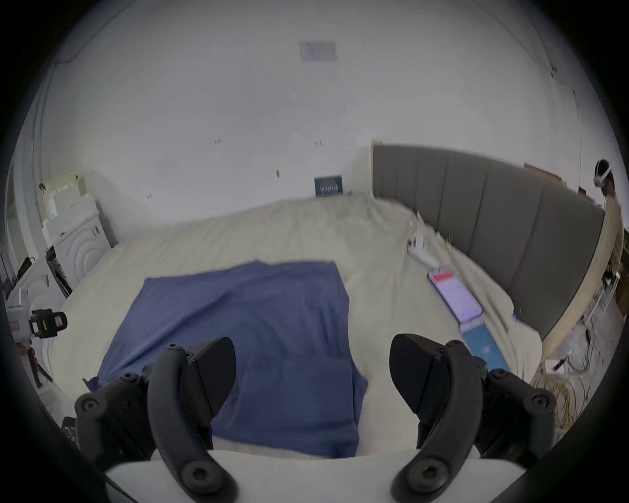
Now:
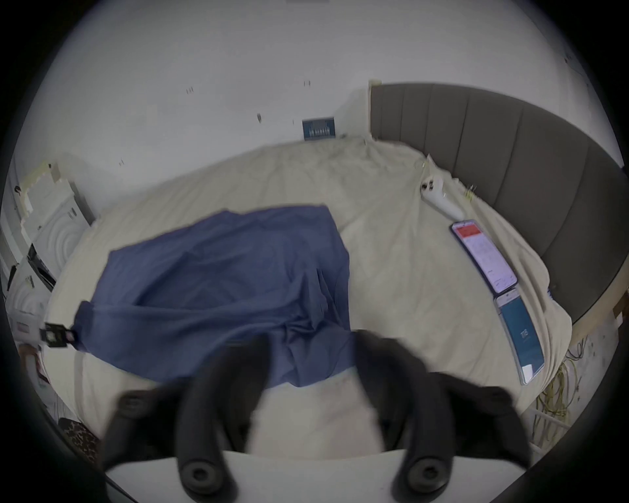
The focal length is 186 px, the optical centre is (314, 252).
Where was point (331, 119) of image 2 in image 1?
[339, 177]
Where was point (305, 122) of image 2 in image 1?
[316, 179]
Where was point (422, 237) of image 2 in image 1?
[403, 284]
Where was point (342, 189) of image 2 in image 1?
[346, 247]
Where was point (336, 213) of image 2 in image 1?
[342, 268]
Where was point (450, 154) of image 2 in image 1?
[434, 210]
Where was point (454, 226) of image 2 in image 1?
[430, 273]
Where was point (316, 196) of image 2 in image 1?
[327, 253]
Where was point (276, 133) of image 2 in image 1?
[292, 188]
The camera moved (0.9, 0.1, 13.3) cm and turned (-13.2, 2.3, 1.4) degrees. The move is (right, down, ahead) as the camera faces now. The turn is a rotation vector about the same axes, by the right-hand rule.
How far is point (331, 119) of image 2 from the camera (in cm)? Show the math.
Match in image 1: (339, 177)
Lens distortion: too large to triangulate
Estimated depth ~ 86.1 cm
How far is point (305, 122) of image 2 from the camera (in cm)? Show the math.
Match in image 1: (316, 179)
Lens distortion: too large to triangulate
Estimated depth ~ 85.1 cm
